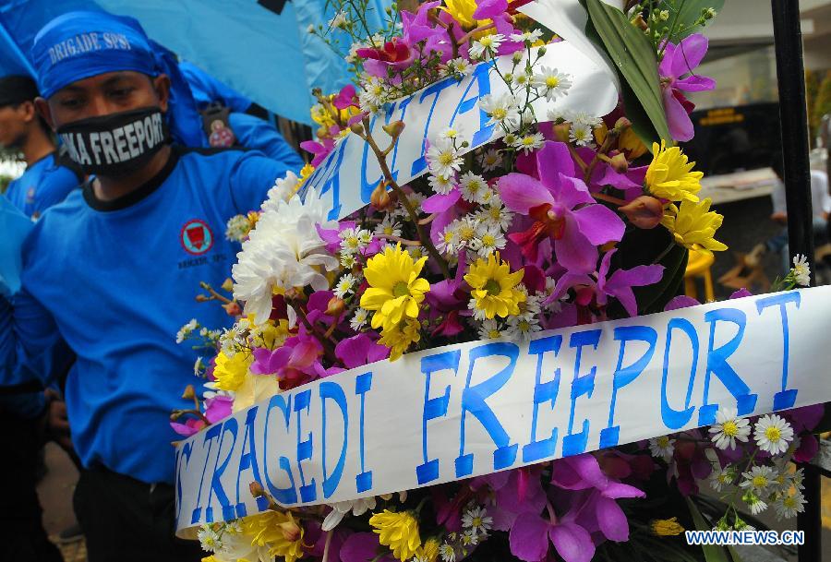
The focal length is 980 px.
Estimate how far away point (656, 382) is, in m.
0.764
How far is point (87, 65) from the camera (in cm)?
138.6
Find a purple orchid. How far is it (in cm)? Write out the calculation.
Pixel: (560, 211)
Opposite edges: (523, 173), (596, 263)
Size in the image = sqrt((596 - 523)^2 + (263 - 173)^2) = 116 px
Real size: about 8.7 cm
Distance = focal length * real size / size in the image = 980 * 8.7 / 116 = 73.5 cm
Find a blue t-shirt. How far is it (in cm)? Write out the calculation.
Pixel: (133, 298)
Opposite edges: (78, 453), (191, 151)
Size in the image = sqrt((191 - 78)^2 + (453 - 151)^2) = 322 px
Real size: about 45.8 cm
Distance = focal length * real size / size in the image = 980 * 45.8 / 322 = 139.4 cm
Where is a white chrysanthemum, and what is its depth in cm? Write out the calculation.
Pixel: (283, 254)
Opposite edges: (245, 312), (323, 201)
Size in the image = sqrt((323 - 245)^2 + (312 - 201)^2) = 136 px
Real size: about 11.5 cm
Distance = focal length * real size / size in the image = 980 * 11.5 / 136 = 82.9 cm
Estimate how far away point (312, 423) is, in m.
0.822
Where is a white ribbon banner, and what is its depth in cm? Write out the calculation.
Pixel: (445, 113)
Opposite edges: (304, 185), (600, 64)
Size in the image = sqrt((600 - 304)^2 + (185 - 64)^2) = 320 px
Real size: about 26.8 cm
Distance = focal length * real size / size in the image = 980 * 26.8 / 320 = 82.1 cm
